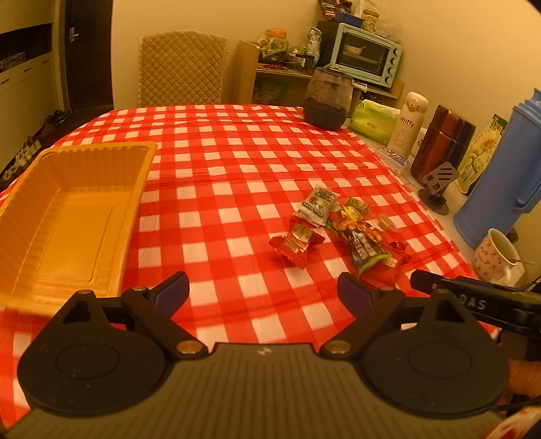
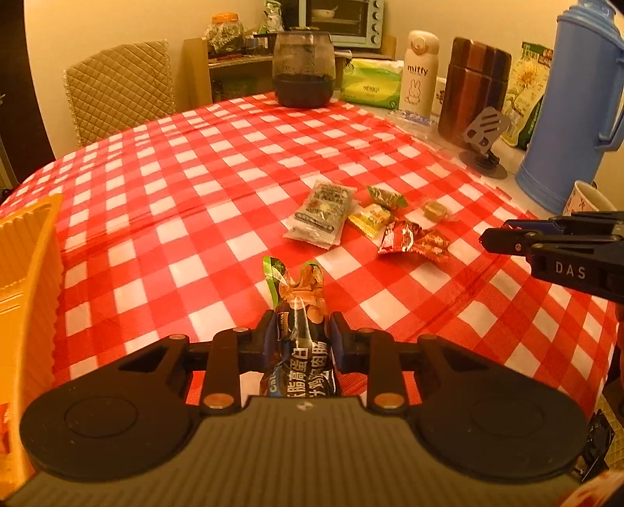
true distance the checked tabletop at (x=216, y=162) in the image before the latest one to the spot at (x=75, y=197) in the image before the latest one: 25.2 centimetres.
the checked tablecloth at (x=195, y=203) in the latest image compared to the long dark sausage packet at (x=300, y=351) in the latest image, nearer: The long dark sausage packet.
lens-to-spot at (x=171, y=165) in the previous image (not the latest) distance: 40.8 centimetres.
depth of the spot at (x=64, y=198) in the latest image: 31.0 centimetres.
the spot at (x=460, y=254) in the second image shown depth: 24.2 centimetres.
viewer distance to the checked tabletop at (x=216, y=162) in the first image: 43.6 centimetres.
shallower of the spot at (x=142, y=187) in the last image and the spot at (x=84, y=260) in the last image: The spot at (x=84, y=260) in the last image.
